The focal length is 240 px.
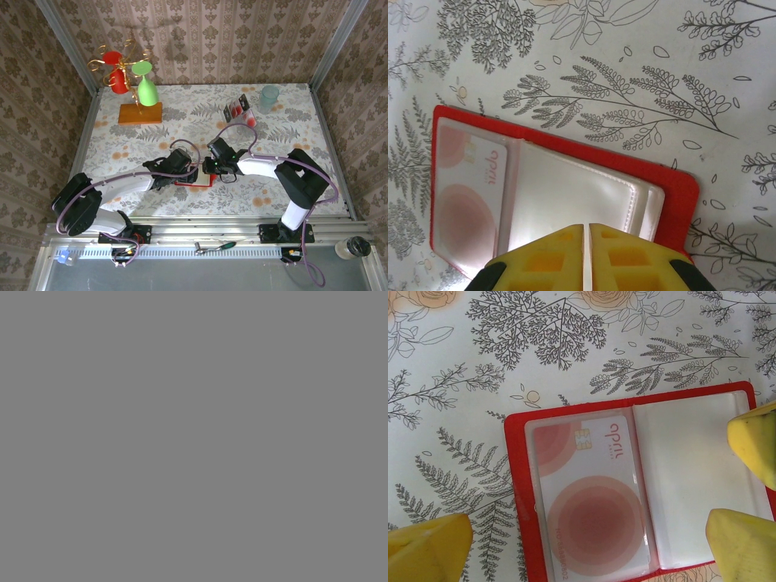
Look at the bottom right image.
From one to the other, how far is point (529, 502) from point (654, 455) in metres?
0.080

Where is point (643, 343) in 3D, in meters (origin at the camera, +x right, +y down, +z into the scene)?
(0.038, -0.060, 0.153)

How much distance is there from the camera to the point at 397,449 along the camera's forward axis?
13.2 centimetres

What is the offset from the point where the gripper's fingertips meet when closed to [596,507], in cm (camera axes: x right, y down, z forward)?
(0.5, 0.6, 4.1)

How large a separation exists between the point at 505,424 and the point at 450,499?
2.06 inches

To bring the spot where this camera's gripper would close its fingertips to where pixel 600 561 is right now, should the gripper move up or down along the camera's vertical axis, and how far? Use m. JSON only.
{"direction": "down", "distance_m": 0.035}

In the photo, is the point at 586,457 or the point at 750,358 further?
the point at 750,358

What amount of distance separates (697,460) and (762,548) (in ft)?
0.290

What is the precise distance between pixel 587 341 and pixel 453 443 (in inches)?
4.00

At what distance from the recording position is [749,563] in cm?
7.1

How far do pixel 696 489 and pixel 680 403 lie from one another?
0.055 metres

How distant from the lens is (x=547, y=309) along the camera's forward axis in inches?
5.86

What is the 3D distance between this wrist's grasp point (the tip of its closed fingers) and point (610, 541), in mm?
49

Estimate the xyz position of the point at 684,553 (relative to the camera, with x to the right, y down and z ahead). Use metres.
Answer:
(0.058, 0.068, 0.137)

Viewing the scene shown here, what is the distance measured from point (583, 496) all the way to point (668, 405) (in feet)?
0.252

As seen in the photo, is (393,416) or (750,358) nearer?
(393,416)

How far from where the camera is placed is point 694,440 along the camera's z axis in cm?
15.0

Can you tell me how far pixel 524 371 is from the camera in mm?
143

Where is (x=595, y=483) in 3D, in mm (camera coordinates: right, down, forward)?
(7, 27, 138)

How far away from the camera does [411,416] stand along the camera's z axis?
0.134m

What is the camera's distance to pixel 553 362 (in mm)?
146

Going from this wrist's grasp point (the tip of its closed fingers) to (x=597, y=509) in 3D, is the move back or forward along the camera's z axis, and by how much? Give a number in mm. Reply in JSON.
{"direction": "forward", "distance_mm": 41}

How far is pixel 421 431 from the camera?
0.439 feet

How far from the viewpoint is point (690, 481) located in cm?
14.7
